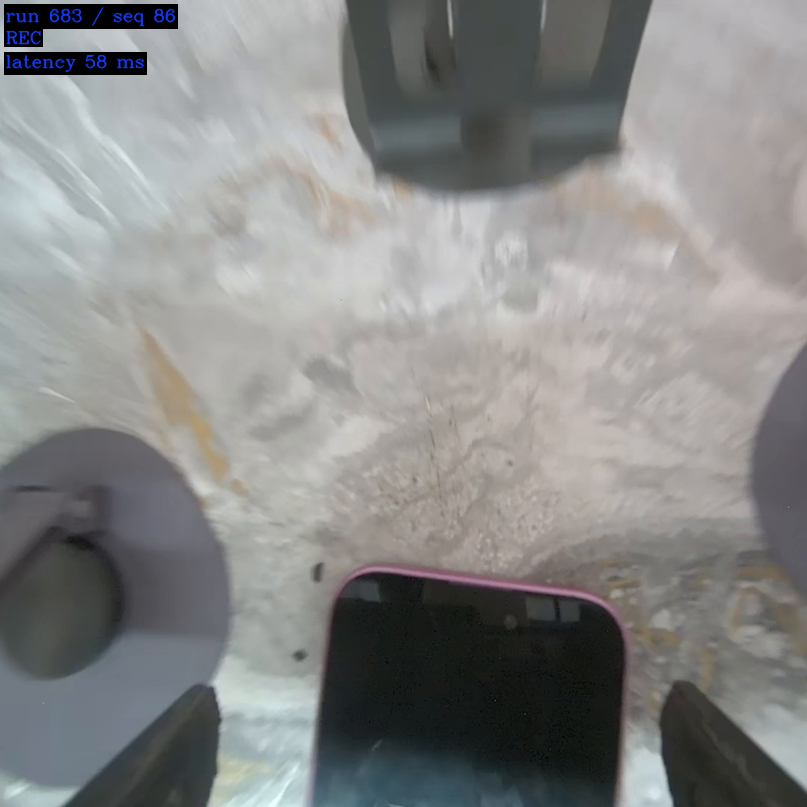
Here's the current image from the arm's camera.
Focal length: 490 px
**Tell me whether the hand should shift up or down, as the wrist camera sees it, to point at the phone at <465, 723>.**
Camera frame says down.

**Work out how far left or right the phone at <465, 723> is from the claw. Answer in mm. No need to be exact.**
It comes to 8 millimeters right.

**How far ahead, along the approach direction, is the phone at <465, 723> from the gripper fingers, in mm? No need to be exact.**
14 millimeters along the approach axis.

